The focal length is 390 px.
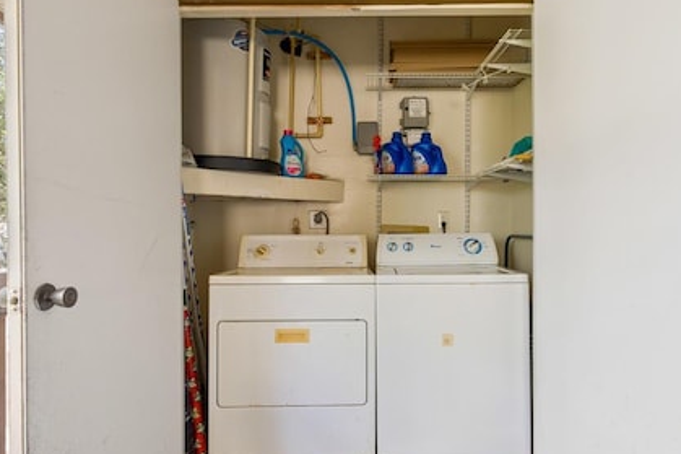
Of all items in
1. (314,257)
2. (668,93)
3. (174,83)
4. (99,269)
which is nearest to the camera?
(668,93)

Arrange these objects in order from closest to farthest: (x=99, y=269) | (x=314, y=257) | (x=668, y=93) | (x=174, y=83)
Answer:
(x=668, y=93) → (x=99, y=269) → (x=174, y=83) → (x=314, y=257)

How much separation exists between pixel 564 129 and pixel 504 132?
1.06 meters

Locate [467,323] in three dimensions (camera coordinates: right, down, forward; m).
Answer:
(0.55, 0.40, 1.61)

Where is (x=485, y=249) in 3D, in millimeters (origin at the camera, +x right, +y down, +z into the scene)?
(745, 113, 1915)

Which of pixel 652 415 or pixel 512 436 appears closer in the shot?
pixel 652 415

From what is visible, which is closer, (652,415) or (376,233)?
(652,415)

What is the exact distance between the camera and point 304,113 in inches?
92.6

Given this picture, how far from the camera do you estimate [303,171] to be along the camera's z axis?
7.09 ft

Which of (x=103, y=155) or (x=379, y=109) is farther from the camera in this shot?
(x=379, y=109)

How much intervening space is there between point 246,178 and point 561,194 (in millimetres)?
1332

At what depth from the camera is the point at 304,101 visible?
235 centimetres

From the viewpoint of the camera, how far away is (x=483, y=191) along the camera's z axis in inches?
90.6

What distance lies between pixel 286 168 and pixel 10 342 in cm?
141

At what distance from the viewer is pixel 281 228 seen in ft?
7.78

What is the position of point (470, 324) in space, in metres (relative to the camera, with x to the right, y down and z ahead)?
(0.56, 0.41, 1.61)

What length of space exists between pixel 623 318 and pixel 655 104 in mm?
572

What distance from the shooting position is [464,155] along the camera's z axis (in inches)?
90.5

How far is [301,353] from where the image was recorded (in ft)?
5.43

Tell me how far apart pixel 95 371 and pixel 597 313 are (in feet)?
4.77

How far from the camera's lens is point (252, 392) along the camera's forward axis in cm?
166

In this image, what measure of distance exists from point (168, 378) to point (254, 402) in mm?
379

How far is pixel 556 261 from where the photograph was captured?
1313mm
